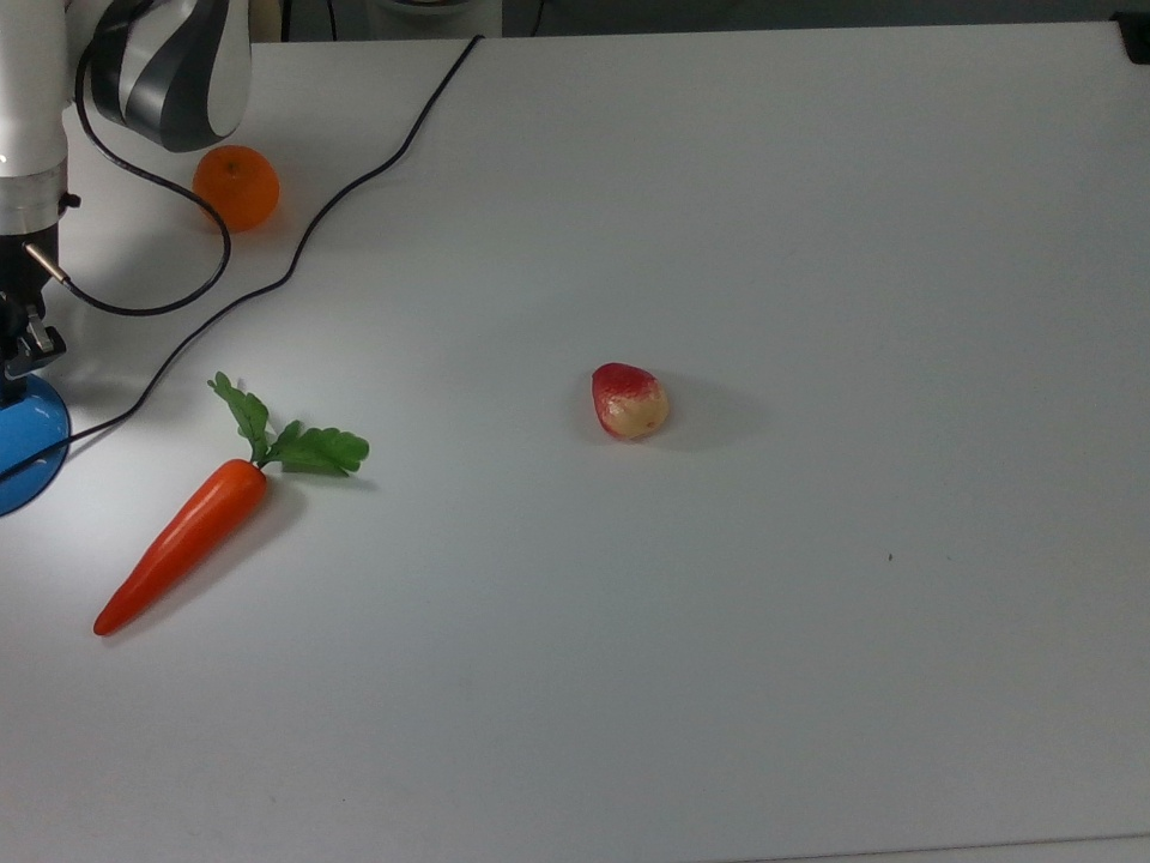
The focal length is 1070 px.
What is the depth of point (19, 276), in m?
0.77
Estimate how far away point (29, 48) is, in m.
0.66
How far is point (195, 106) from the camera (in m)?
0.73
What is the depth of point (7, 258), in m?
0.75
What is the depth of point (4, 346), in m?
0.82
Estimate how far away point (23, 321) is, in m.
0.79
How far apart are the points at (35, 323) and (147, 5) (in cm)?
24.6
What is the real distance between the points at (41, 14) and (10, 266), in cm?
18.6
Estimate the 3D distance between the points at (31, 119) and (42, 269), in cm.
12.7
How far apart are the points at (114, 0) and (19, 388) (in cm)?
32.5
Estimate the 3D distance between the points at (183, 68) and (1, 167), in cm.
13.5
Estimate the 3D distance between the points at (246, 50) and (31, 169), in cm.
16.9
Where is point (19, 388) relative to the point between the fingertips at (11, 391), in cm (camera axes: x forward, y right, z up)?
-1.1, 1.2, 0.2
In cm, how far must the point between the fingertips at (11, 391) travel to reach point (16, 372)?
6.2
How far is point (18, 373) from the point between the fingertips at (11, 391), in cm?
6.5
